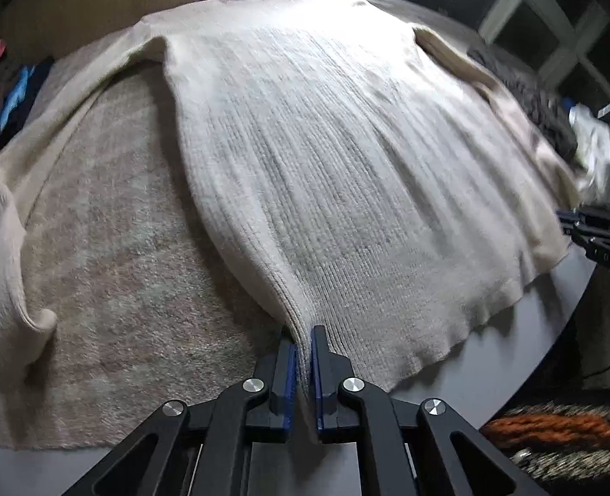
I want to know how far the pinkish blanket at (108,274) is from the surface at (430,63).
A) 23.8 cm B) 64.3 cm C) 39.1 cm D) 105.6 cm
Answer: C)
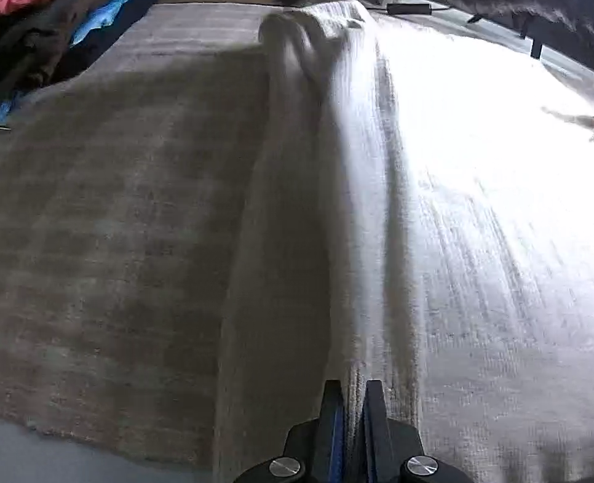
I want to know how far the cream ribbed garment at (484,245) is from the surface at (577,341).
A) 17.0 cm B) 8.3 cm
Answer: B)
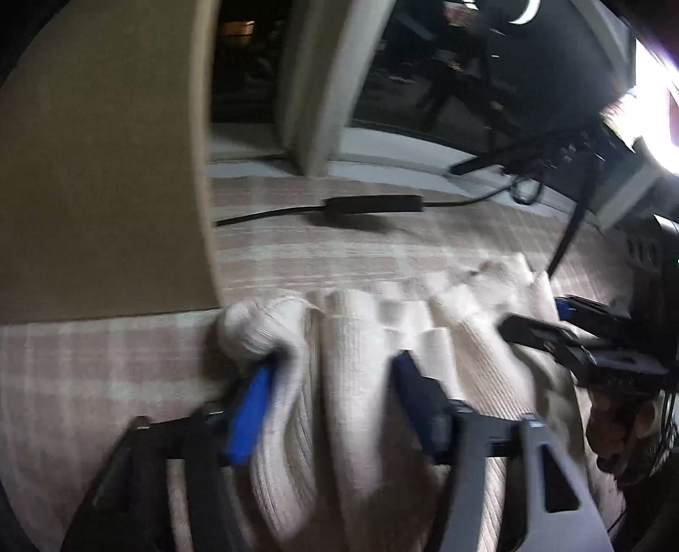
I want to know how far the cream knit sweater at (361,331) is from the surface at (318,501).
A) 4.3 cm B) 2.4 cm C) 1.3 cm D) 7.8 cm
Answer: D)
